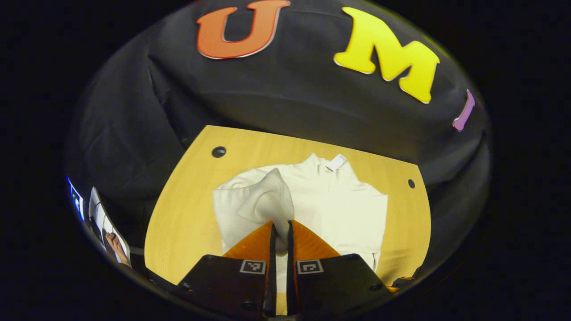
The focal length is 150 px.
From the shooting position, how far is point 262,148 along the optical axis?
514 millimetres

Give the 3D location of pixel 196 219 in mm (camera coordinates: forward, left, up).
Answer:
(314, 247, -175)

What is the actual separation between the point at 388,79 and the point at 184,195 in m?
0.705

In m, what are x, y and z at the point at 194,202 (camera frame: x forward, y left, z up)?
(0.348, 0.266, -0.128)

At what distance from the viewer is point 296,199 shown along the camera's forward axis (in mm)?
382

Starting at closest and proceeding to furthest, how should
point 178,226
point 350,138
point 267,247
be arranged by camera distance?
point 267,247 < point 178,226 < point 350,138

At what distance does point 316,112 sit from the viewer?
41.3cm

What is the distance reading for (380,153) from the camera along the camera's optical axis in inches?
19.56

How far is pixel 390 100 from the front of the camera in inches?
11.57

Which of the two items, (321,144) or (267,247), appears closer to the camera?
(267,247)

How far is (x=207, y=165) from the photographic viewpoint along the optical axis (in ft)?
1.457

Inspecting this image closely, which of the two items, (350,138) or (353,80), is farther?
(350,138)

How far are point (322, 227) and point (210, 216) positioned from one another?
302 mm

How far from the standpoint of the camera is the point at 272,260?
74 mm

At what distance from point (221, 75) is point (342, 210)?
0.604 meters

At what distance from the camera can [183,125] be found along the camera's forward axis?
0.570 metres

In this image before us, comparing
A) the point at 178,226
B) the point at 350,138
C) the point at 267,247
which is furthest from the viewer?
the point at 350,138

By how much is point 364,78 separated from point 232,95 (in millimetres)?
413

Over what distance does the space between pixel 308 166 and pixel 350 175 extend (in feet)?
0.503

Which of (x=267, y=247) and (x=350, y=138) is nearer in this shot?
(x=267, y=247)

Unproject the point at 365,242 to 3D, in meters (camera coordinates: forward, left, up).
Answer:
(0.296, -0.226, -0.249)

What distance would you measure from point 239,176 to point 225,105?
0.298m

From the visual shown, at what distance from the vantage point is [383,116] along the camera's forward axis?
34.8 centimetres
